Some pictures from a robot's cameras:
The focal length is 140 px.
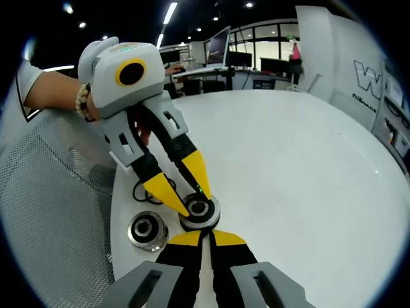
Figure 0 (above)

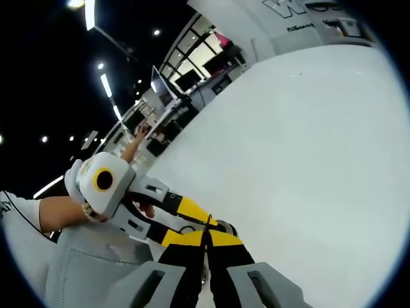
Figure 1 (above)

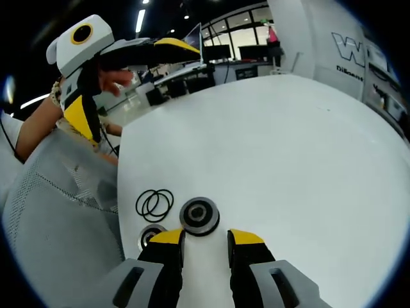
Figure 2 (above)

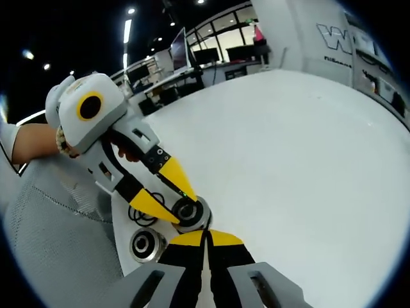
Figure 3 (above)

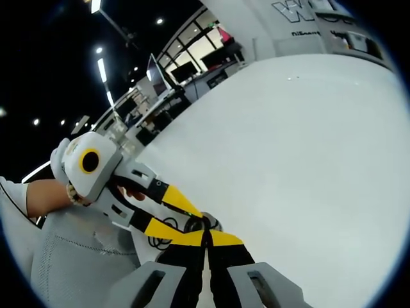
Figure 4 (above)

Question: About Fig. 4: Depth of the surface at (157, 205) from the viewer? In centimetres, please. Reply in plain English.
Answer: It's about 22.9 cm away.

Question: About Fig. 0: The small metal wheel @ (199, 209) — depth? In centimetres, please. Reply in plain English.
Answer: Maybe 12.5 cm.

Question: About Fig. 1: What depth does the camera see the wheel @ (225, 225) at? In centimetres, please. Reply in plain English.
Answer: Roughly 13.1 cm from the viewpoint.

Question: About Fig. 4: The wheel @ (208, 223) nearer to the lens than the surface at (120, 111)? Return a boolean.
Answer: True

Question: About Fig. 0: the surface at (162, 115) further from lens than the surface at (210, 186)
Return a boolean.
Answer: False

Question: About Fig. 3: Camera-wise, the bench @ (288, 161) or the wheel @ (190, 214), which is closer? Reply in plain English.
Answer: The wheel, it seems.

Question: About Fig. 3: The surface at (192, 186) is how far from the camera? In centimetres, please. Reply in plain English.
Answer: Depth: 17.5 cm.

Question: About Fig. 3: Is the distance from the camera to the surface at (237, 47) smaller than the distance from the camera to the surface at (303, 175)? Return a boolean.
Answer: False

